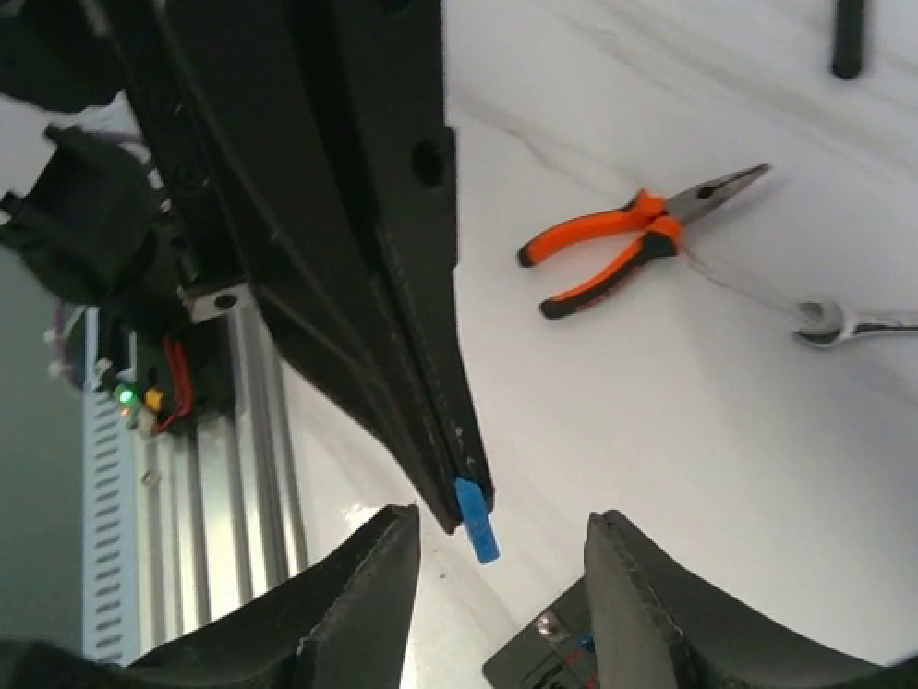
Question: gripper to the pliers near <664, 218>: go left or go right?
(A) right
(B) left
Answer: A

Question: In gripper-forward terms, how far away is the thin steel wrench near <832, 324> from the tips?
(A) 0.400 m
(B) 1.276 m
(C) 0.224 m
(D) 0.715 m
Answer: C

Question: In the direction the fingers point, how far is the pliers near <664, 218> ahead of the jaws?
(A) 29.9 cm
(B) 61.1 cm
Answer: A

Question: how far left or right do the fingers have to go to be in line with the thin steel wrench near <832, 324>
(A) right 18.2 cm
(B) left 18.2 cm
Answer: A

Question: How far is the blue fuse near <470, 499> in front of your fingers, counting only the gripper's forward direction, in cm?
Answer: 1.3 cm.

